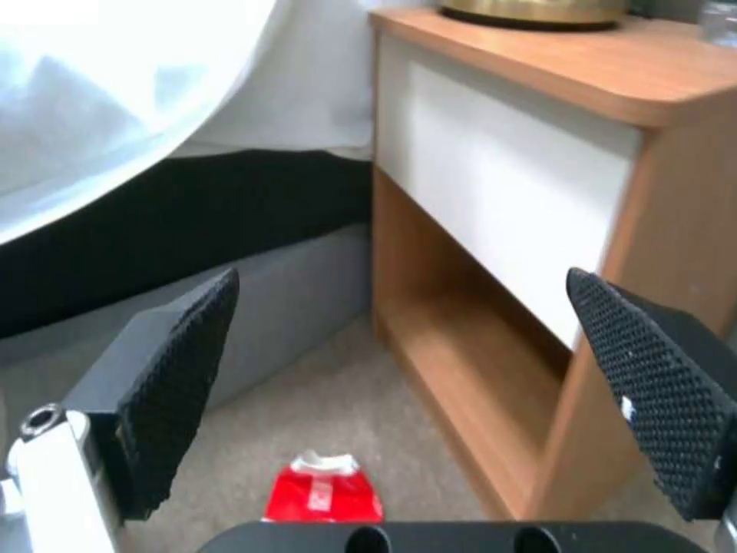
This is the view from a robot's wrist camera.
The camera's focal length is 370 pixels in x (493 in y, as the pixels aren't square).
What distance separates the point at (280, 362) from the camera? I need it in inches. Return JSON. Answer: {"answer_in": 27.3}
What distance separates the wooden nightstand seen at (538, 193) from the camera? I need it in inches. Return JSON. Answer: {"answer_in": 13.0}
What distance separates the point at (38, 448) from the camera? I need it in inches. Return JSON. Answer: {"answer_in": 2.4}
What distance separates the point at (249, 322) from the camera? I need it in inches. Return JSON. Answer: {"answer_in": 24.7}
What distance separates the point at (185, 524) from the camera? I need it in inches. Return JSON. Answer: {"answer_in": 20.1}
